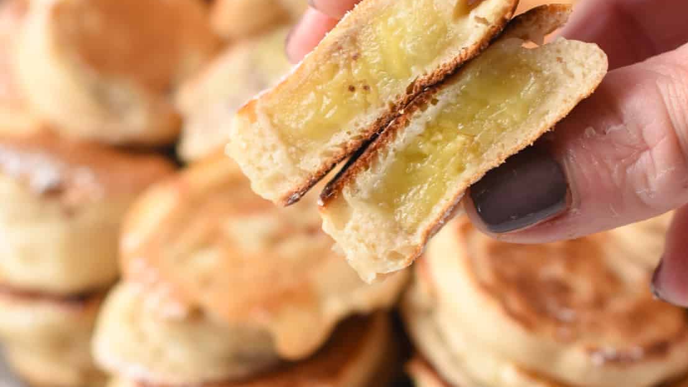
1. How wide do my fingers need to spread to hold the pancake bite at pixel (225, 283)? Round it. Answer in a sentence.
My estimate is 5 cm.
